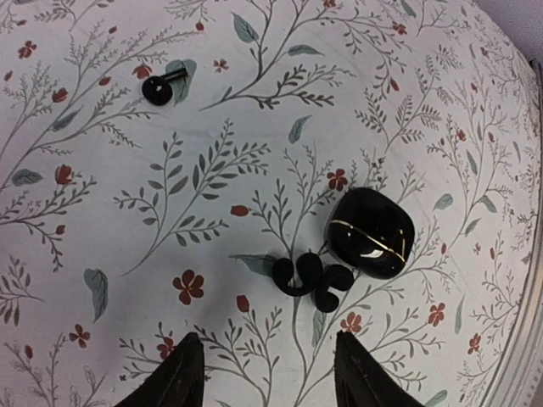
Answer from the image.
In this photo, of the spot at pixel [430, 32] and the spot at pixel [158, 296], the more distant one is the spot at pixel [430, 32].
The camera is separated from the spot at pixel [519, 164] by 0.238 m.
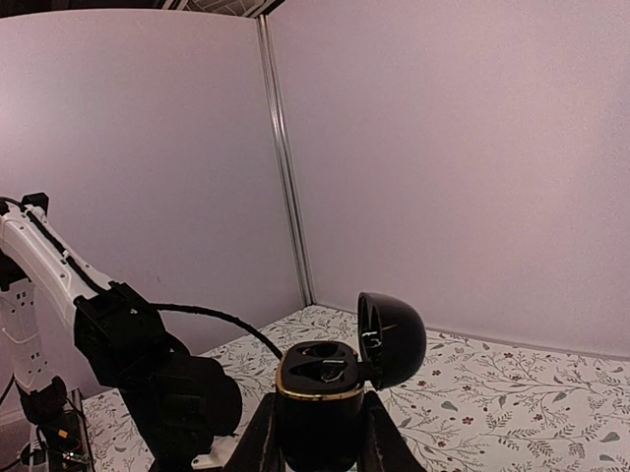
In this photo, of the spot at pixel [573, 179] and the spot at pixel [478, 174], the more distant one is the spot at pixel [478, 174].
The camera is separated from the spot at pixel [517, 263] by 0.555 m.
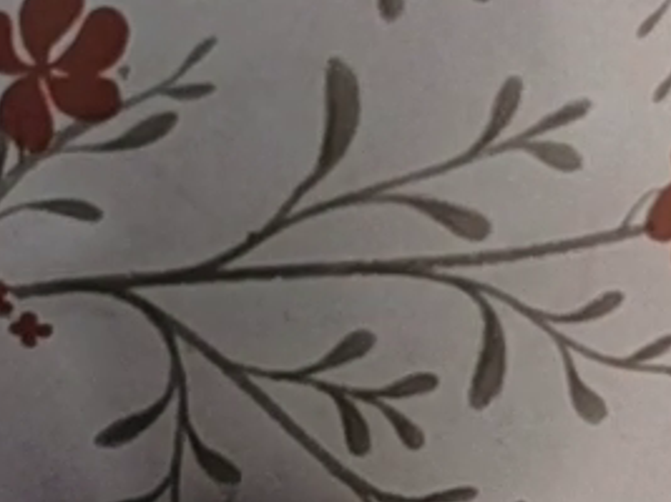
In this photo, of the spot at pixel [554, 417] and the spot at pixel [162, 56], the more distant one is the spot at pixel [554, 417].
The camera is separated from the spot at pixel [26, 64] by 0.074 m.
